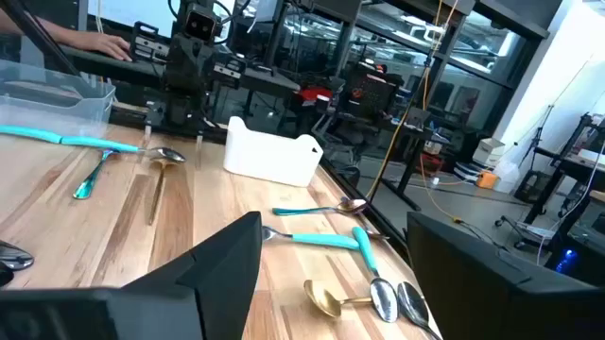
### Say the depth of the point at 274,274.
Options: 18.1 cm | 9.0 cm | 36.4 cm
36.4 cm

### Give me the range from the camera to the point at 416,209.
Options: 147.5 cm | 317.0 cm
317.0 cm

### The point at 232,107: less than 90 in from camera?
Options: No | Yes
No

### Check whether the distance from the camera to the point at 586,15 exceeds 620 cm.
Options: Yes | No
No

